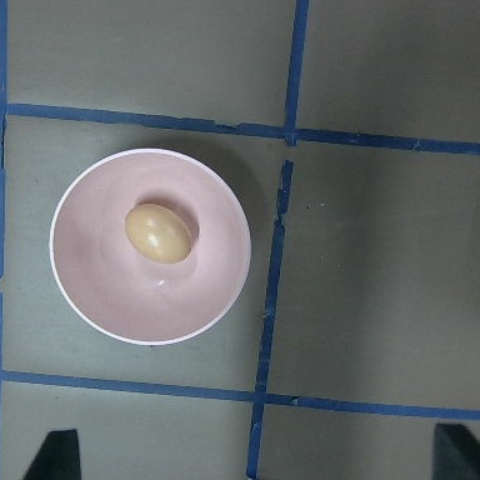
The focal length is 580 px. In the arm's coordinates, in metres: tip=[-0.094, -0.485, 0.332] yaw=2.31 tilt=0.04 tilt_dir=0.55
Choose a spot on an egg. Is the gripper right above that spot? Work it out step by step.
Egg: pixel (159, 235)
Spot straight below the gripper: (228, 248)
Offset right in the picture ≈ -0.054 m
Offset up in the picture ≈ 0.012 m
Picture right, in the arm's axes = (cos(yaw), sin(yaw)) = (cos(2.31), sin(2.31)) = (-0.674, 0.739)
Picture up, in the arm's axes = (-sin(yaw), cos(yaw)) = (-0.739, -0.674)
Move = offset right × picture right + offset up × picture up = -0.054 × (-0.674, 0.739) + 0.012 × (-0.739, -0.674) = (0.028, -0.048) m
Target = tip + move = (-0.094, -0.485) + (0.028, -0.048) = (-0.066, -0.533) m
Distance to move = √(0.028² + (-0.048)²) = 0.056 m
Lined up (within 0.02 m)? 0.056 ≥ 0.02, so no
